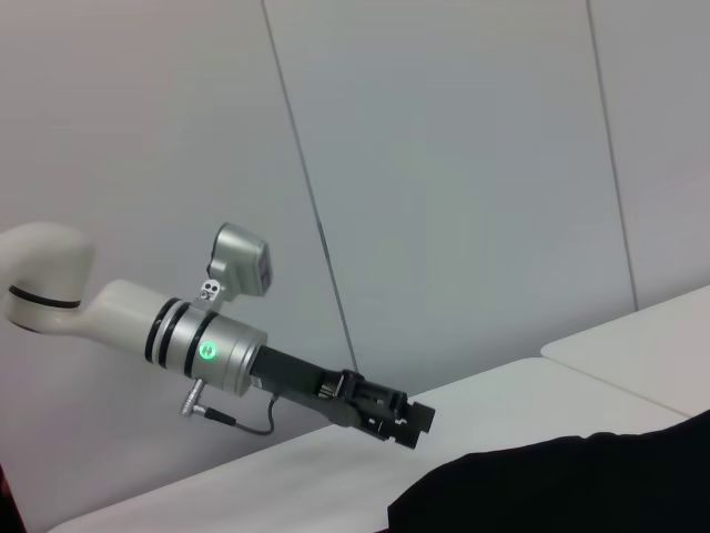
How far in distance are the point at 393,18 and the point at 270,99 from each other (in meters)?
0.17

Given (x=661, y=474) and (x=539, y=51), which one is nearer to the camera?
(x=661, y=474)

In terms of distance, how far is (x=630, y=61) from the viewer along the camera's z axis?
2.795 ft

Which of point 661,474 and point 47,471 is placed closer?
point 661,474

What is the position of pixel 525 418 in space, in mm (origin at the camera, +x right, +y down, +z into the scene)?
(164, 150, 677)

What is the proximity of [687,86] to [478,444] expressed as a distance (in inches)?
21.94

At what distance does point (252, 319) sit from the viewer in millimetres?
815

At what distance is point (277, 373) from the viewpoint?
0.53 metres

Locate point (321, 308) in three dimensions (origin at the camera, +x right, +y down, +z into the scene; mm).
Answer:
(-50, 49, 832)

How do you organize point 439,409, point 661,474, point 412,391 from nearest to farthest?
1. point 661,474
2. point 439,409
3. point 412,391

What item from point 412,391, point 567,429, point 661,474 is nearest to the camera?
point 661,474

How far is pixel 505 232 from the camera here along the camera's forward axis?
2.829ft

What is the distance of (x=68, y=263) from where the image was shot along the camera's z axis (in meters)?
0.51

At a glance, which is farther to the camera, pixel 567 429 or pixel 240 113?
pixel 240 113

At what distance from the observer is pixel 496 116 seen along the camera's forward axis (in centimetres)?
83.0

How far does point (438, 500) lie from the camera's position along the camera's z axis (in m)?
0.55

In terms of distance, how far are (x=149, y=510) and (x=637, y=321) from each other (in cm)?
61.5

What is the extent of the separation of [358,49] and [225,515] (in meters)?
0.52

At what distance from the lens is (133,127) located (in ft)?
2.42

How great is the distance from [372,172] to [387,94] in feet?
0.30

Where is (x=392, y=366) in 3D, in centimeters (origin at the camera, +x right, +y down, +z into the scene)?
(4.0, 12.7, 86.5)

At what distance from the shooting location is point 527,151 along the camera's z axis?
2.779 ft

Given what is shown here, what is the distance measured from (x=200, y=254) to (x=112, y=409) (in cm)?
20.0
